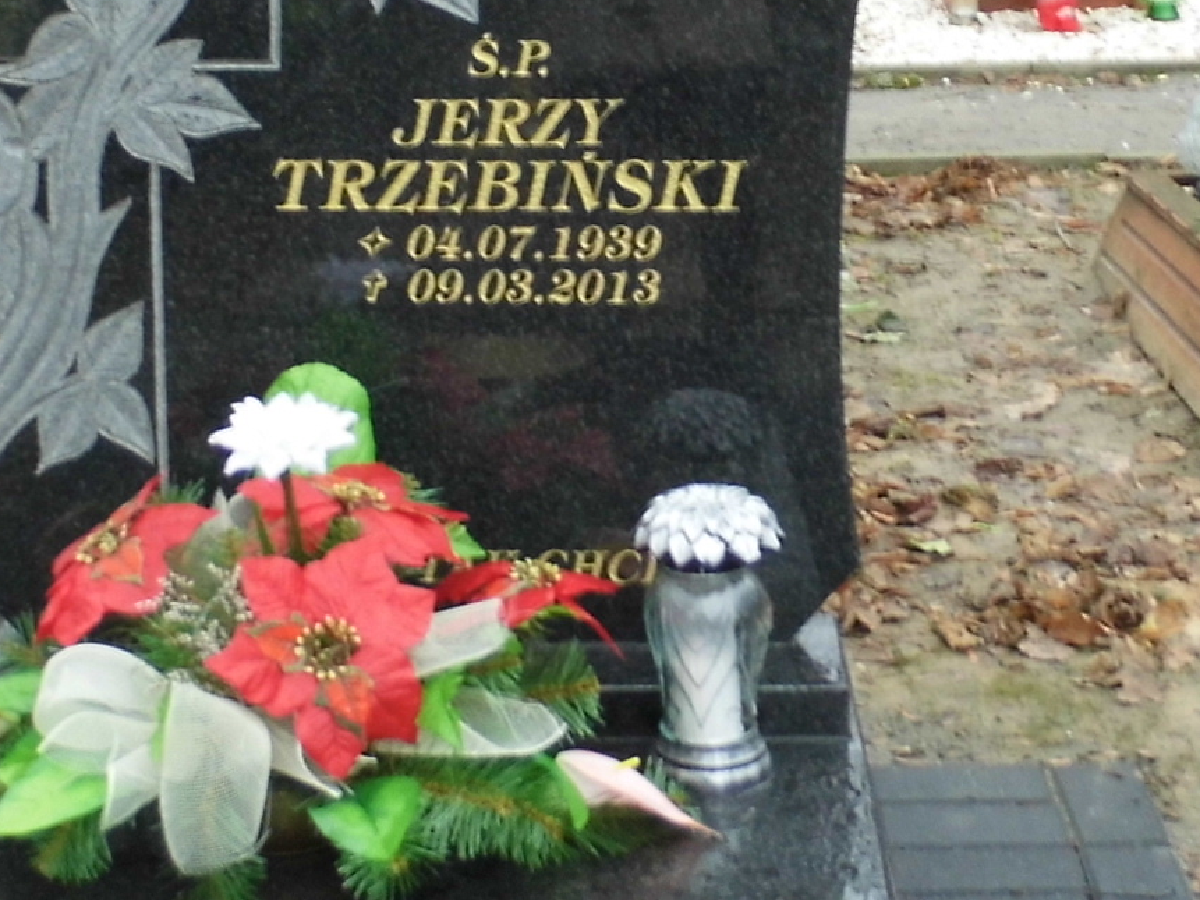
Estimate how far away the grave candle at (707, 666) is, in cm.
259.5
